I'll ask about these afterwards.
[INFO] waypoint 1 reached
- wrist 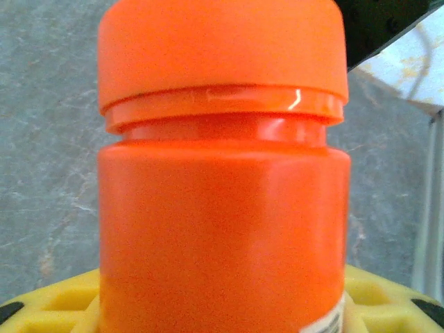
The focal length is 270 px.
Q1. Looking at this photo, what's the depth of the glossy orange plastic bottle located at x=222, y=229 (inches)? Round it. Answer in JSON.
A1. {"estimate_in": 2}

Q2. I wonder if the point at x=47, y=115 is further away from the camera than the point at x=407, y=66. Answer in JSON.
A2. {"estimate": false}

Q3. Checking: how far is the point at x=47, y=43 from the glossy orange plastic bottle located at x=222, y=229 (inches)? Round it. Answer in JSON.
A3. {"estimate_in": 18}

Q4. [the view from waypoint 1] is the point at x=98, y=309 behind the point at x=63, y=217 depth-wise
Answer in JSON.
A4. {"estimate": false}

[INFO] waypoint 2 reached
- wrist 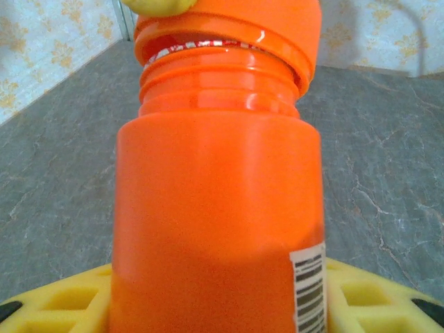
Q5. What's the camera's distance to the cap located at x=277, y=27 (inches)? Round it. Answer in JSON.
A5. {"estimate_in": 2}

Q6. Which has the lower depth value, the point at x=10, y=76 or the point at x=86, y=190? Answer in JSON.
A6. {"estimate": "point at x=86, y=190"}

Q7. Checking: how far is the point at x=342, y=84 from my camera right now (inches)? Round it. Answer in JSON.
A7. {"estimate_in": 20}

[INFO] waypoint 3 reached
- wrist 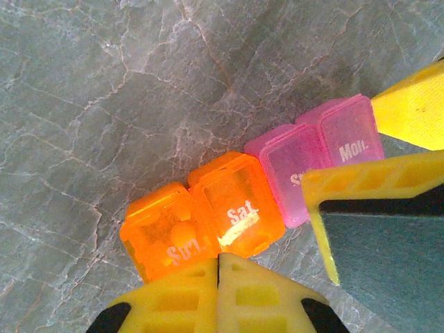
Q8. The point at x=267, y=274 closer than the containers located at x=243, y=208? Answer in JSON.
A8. {"estimate": true}

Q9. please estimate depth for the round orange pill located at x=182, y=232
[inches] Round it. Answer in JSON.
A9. {"estimate_in": 4}

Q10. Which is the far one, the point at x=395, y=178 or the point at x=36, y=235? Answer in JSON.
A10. {"estimate": "point at x=36, y=235"}

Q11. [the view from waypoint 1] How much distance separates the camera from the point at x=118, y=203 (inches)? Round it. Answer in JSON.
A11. {"estimate_in": 2}

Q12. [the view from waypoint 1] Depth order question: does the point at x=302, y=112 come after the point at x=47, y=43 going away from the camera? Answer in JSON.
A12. {"estimate": false}

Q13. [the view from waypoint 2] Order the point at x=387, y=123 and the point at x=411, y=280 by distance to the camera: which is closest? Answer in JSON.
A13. {"estimate": "point at x=411, y=280"}

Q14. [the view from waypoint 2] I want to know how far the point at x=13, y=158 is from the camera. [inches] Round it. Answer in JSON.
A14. {"estimate_in": 15}

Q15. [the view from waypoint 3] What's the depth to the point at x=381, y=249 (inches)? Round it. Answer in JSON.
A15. {"estimate_in": 3}

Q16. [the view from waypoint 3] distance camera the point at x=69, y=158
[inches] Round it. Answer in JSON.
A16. {"estimate_in": 4}

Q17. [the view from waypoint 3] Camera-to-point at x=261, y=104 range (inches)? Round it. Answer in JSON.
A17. {"estimate_in": 5}

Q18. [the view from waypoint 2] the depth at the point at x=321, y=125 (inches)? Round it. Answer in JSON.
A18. {"estimate_in": 16}

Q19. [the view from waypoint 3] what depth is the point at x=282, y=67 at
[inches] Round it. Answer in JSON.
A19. {"estimate_in": 5}

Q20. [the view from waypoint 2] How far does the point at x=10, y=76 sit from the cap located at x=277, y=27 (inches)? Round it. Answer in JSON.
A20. {"estimate_in": 21}

